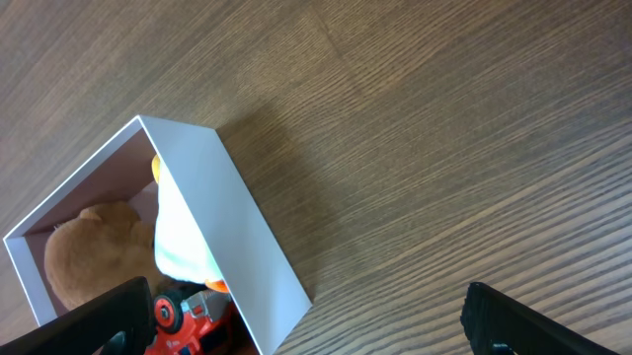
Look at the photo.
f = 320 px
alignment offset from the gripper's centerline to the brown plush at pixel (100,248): left: 190 millimeters, down: 104 millimeters
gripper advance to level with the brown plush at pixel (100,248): 157 millimeters
